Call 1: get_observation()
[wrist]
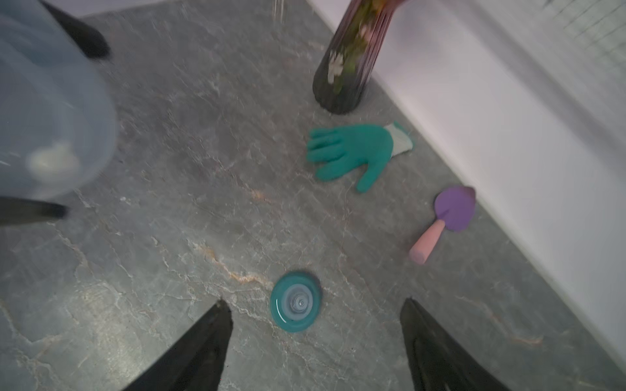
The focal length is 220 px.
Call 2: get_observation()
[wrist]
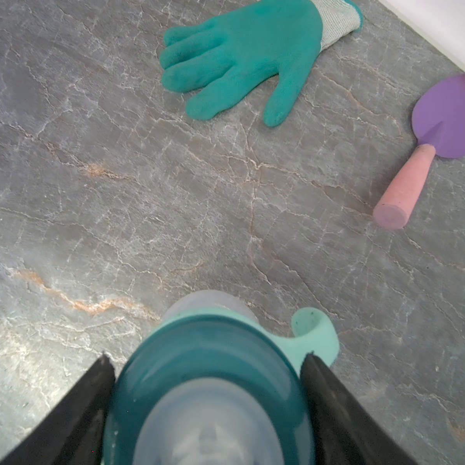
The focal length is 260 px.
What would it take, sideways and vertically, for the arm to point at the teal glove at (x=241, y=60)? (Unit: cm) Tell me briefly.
3.4 centimeters to the right and 10.9 centimeters up, roughly.
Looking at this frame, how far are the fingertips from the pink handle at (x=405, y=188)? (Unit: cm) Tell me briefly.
Roughly 23.1 centimeters.
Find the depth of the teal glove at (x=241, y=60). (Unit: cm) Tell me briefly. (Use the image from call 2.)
Its depth is about 25.4 centimeters.
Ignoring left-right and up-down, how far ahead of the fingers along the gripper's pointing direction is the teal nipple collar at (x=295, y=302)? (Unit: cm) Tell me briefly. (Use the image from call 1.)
Roughly 12.8 centimeters.
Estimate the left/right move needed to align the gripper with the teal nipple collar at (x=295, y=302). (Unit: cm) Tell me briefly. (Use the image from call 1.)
2.5 centimeters to the left, approximately.
